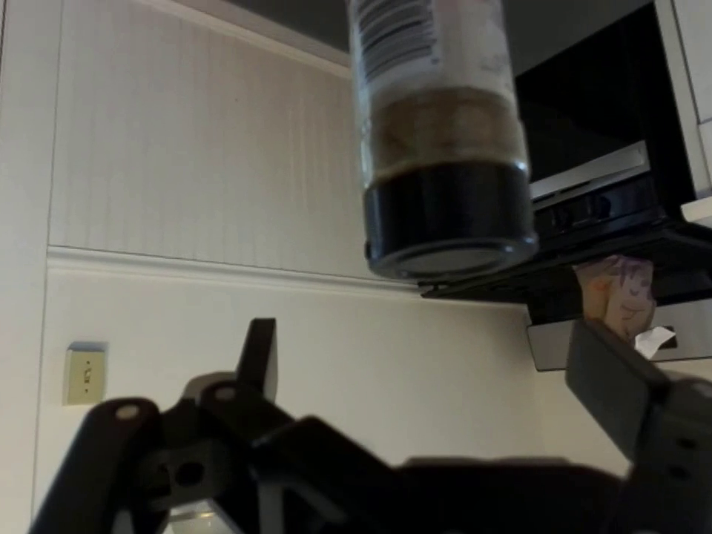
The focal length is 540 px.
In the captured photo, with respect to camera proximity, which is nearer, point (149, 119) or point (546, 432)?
point (149, 119)

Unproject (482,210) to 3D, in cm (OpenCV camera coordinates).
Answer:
(3.0, -1.3, 13.0)

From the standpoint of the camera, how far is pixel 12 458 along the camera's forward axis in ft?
3.46

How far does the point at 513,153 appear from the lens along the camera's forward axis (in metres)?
0.14

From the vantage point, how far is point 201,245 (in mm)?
1412

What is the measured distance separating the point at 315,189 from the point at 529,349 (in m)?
1.10

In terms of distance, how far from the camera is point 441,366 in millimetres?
1867

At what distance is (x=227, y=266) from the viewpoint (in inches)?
57.08

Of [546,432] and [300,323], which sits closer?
[300,323]

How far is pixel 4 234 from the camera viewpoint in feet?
3.70

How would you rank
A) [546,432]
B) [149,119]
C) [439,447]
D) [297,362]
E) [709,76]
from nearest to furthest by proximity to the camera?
[709,76] < [149,119] < [297,362] < [439,447] < [546,432]

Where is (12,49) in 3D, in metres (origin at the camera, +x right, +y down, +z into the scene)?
(-0.787, -0.499, 1.206)

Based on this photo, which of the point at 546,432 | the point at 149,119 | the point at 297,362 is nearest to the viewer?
the point at 149,119

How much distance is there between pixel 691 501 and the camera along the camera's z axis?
79 millimetres

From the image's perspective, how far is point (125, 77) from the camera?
4.472ft

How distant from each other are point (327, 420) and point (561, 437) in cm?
97.4

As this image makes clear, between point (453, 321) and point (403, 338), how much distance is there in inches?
9.55

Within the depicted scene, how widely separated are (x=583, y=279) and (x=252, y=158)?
3.142 feet

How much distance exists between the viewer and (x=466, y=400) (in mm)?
1907

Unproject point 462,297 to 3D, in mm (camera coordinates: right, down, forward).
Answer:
(373, 106, 1943)

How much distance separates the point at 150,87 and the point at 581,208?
114.2 centimetres

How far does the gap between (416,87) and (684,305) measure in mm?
1844

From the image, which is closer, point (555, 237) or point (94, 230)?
point (94, 230)
